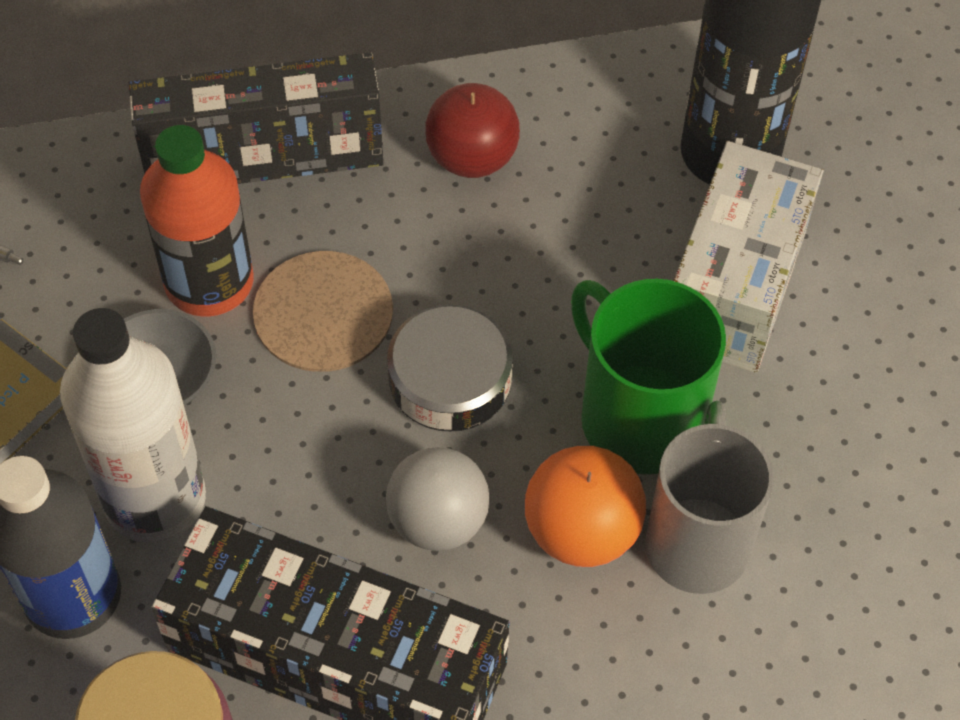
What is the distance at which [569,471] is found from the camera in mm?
1129

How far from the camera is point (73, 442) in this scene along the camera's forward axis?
1216mm

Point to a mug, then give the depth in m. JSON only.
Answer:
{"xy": [709, 489], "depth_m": 1.179}

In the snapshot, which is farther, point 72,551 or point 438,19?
point 438,19

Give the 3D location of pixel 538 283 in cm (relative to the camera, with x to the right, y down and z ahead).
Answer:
(4.2, -5.5, 128.4)

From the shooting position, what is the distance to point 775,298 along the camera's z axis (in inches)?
46.69

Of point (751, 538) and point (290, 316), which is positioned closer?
point (751, 538)

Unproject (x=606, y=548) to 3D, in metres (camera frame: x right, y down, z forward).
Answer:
(0.079, 0.118, 1.127)

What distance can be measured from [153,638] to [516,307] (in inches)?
13.51

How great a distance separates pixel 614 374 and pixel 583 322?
4.16 inches

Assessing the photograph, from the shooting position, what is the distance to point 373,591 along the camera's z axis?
108.3 centimetres

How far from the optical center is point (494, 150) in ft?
4.228

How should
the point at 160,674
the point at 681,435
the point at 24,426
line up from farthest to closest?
the point at 24,426, the point at 681,435, the point at 160,674

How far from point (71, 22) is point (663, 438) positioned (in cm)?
89.8

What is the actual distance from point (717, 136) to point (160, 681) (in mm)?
564

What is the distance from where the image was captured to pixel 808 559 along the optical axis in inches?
46.31

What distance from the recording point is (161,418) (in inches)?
41.77

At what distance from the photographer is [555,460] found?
114.2 cm

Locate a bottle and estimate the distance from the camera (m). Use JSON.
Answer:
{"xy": [196, 225], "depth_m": 1.174}
